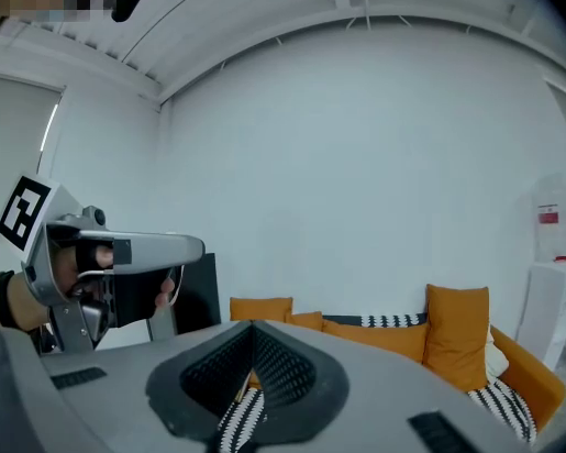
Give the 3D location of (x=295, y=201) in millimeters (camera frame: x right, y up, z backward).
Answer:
(69, 140, -942)

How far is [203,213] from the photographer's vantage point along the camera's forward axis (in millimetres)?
1131

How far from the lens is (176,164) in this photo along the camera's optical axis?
1.26 metres

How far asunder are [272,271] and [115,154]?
5.085ft

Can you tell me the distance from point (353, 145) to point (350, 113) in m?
0.21

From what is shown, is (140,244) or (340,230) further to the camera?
(340,230)

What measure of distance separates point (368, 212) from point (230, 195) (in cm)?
84.0

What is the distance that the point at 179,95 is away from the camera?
1.33 metres

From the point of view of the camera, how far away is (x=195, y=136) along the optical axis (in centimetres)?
120.6

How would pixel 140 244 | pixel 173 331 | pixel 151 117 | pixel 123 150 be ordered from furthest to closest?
pixel 151 117, pixel 123 150, pixel 173 331, pixel 140 244

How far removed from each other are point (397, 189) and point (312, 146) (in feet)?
1.68

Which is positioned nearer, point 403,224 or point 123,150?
point 403,224

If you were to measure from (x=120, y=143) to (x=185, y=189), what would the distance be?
74.4cm

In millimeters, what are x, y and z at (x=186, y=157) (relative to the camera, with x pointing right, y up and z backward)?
(-811, 605, -1223)

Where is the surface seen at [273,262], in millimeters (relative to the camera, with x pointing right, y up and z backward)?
(-56, -211, -964)

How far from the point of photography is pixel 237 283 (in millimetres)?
1023

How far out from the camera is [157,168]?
126.7cm

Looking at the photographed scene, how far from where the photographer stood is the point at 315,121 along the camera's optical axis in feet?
3.03

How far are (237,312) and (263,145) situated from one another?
103.6 centimetres

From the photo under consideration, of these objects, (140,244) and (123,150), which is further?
(123,150)

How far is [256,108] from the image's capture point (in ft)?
3.42

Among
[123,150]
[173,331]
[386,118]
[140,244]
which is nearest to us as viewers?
[140,244]

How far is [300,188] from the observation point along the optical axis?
0.94 m
